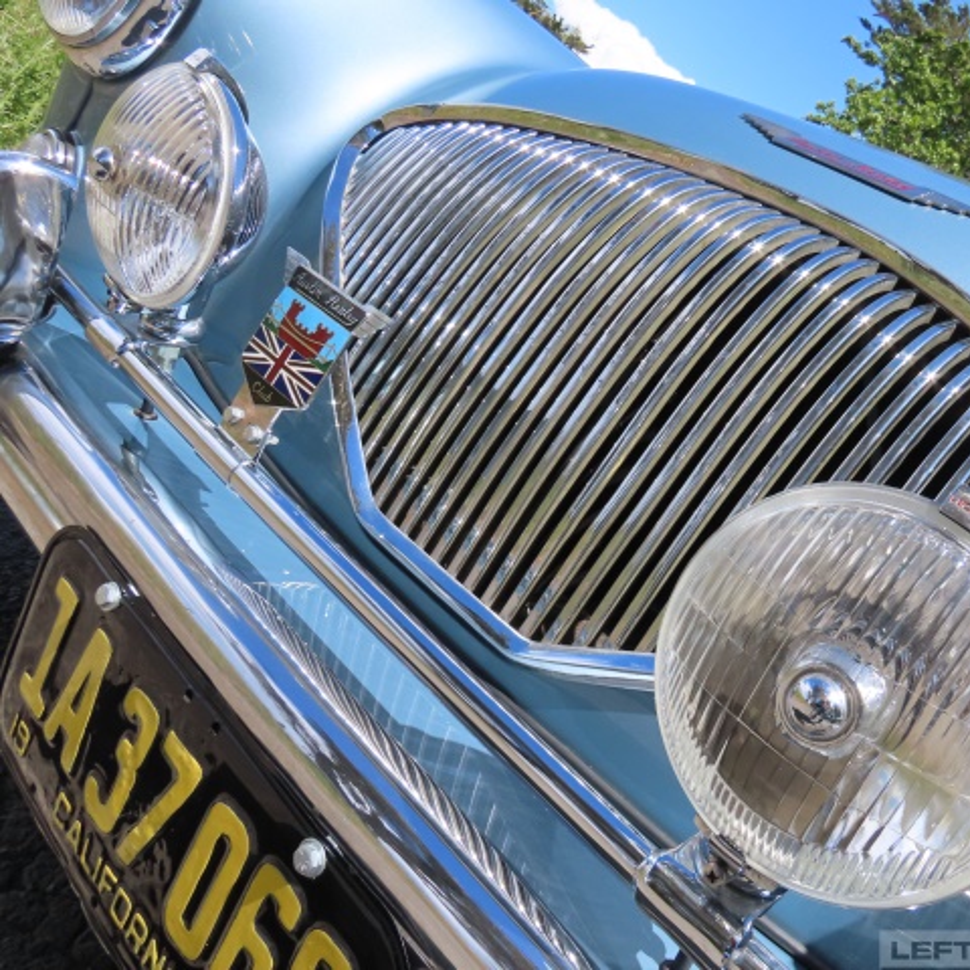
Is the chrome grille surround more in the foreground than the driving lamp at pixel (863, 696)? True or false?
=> false
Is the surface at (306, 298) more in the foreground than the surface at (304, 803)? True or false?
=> false
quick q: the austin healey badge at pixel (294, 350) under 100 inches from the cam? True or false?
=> true
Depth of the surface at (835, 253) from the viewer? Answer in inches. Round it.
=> 43
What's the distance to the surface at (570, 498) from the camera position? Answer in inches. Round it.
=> 42
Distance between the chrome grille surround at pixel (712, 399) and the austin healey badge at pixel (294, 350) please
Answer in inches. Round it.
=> 10
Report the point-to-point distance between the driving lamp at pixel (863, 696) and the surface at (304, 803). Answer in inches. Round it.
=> 12
